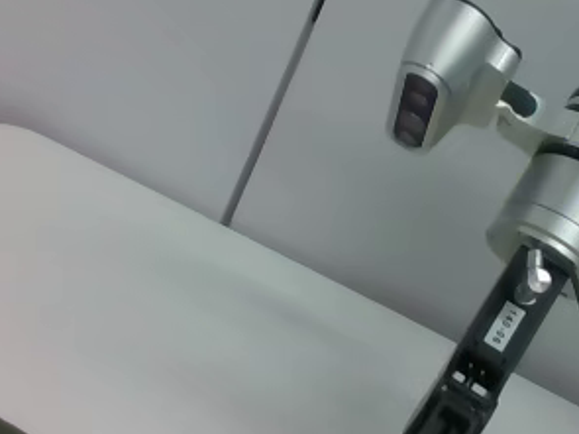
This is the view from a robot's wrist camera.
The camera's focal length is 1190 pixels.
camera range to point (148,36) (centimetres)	84.5
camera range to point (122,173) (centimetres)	87.4
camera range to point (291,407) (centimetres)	64.3
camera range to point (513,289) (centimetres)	48.1
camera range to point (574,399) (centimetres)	82.3
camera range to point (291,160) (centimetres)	84.0
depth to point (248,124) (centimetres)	84.1
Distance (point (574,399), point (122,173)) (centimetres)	35.8
